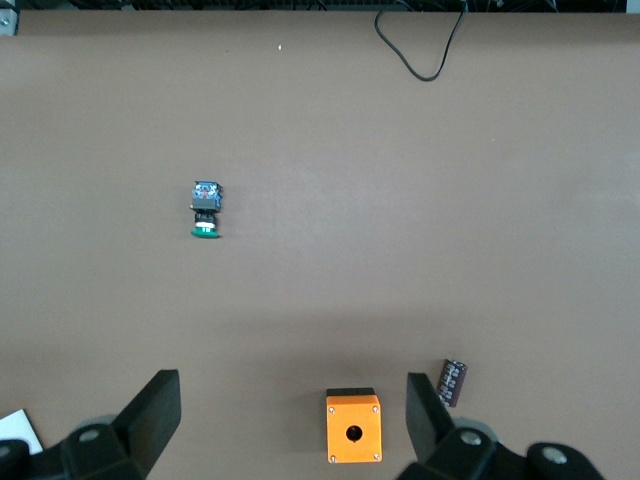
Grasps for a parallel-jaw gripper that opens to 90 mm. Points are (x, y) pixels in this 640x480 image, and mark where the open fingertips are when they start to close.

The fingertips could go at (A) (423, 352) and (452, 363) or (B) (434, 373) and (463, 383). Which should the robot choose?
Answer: B

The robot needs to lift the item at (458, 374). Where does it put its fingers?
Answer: [[426, 374], [471, 384]]

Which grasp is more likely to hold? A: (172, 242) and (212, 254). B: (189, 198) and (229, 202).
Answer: B

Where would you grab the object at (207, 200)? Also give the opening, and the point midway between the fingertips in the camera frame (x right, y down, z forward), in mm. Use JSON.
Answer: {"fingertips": [[188, 209], [227, 211]], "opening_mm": 58, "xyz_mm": [-170, -46, 575]}

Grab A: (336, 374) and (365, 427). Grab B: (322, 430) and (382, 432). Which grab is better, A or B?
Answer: B

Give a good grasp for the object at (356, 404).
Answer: [[320, 423], [383, 422]]

